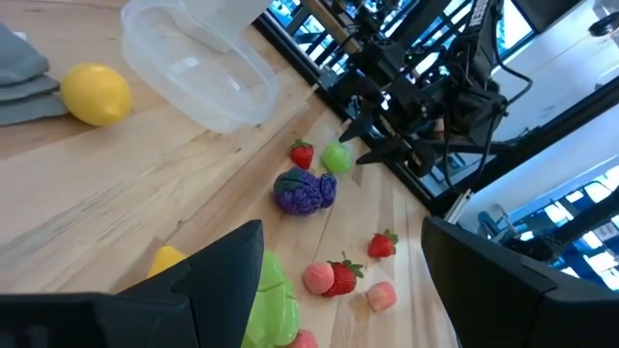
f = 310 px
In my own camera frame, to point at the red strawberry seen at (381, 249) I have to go down.
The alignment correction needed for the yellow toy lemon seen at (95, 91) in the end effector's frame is 16 centimetres to the left and 4 centimetres up.
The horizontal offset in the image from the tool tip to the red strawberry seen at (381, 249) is 8 centimetres to the right.
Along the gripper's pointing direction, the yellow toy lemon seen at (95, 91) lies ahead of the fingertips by 13 centimetres.
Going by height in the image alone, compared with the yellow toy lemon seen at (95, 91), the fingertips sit lower.
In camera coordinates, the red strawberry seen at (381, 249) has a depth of 43 centimetres.
